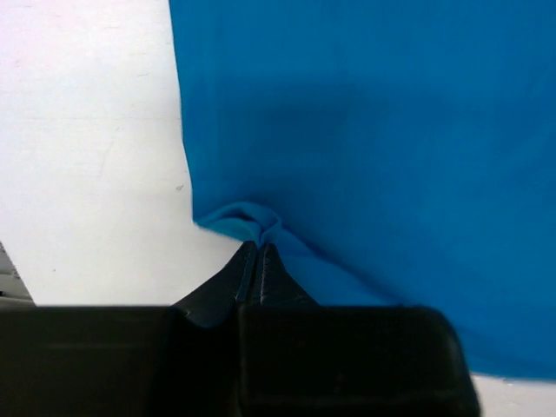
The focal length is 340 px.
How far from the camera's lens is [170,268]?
0.246 metres

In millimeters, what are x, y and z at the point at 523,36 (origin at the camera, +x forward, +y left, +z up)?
(145, -108, 75)

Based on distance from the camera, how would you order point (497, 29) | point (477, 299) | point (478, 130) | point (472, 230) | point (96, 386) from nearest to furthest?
point (96, 386) → point (497, 29) → point (478, 130) → point (472, 230) → point (477, 299)

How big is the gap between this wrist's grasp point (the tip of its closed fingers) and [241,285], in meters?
0.055

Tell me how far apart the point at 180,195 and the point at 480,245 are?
182 millimetres

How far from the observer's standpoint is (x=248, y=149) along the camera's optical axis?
0.613ft

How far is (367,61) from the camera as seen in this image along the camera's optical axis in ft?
0.515

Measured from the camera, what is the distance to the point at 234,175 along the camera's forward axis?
19.5 cm

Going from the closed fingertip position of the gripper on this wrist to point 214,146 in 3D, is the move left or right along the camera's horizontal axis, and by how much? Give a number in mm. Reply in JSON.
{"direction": "left", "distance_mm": 26}

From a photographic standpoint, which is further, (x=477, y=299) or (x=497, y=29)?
(x=477, y=299)

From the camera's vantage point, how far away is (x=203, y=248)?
23.2 cm

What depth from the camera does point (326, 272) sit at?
215 mm

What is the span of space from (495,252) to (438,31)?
0.128 metres

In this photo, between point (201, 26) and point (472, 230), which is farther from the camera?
point (472, 230)

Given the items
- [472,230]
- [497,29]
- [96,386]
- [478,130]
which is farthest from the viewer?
[472,230]

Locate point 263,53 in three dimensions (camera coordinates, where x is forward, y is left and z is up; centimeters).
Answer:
(16.2, 0.4, 7.5)

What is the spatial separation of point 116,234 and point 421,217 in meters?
0.198

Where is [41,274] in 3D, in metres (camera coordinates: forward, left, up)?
(0.271, 0.185, -0.051)

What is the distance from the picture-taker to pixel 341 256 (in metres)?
0.212

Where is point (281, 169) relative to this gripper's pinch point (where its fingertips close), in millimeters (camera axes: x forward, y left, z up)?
(40, -11, 40)

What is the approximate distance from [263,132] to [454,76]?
0.095 meters

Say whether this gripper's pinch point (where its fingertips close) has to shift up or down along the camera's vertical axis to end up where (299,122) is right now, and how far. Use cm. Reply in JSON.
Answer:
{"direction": "up", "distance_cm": 6.3}

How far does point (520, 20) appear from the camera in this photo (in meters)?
0.142

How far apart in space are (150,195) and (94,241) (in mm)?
66

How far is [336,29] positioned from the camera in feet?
0.498

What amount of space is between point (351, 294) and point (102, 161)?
0.176 metres

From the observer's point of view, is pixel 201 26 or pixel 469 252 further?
pixel 469 252
